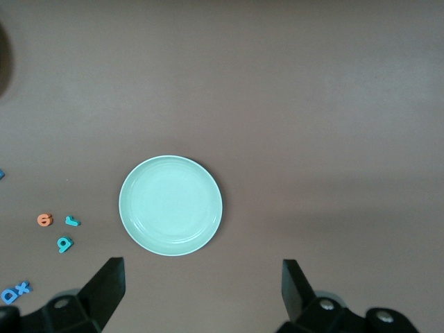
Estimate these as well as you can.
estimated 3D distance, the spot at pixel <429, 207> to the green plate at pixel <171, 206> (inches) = 20.1
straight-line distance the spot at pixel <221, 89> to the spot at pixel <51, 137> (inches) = 13.6
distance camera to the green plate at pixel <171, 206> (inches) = 21.0
